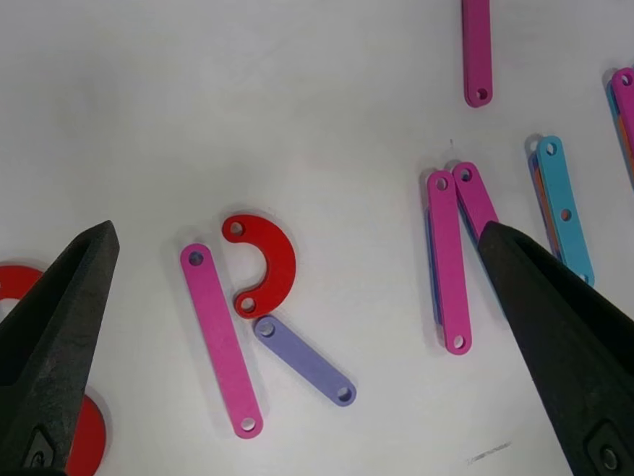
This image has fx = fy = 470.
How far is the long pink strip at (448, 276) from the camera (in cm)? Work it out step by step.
True span ≈ 13.0 cm
Endpoints: (438, 171), (457, 353)
Span in the image = √((457 - 438)² + (353 - 171)²) = 183 px
Depth = focal length · true span / span in the image = 470 · 13.0 / 183 = 33.4 cm
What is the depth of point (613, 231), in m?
0.36
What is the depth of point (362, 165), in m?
0.32
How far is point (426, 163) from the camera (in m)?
0.33
